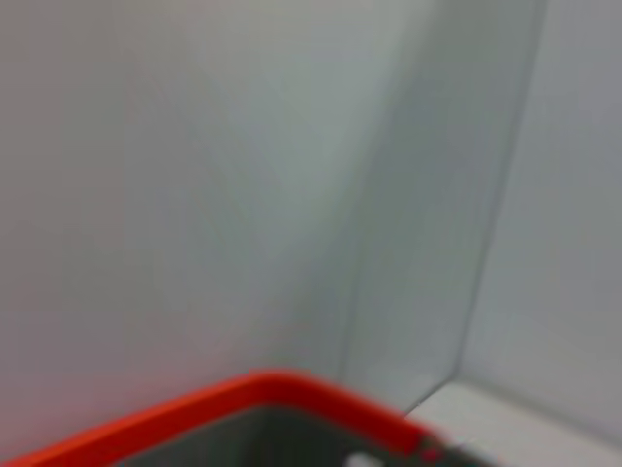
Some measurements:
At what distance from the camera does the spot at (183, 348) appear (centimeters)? 39.7 centimeters.
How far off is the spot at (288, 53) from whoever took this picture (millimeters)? 400 millimeters.
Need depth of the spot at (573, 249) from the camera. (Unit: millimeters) 794 millimeters.
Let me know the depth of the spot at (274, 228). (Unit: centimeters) 44.4 centimeters.
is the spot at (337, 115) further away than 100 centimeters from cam No.
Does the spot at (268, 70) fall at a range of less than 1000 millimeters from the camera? Yes.
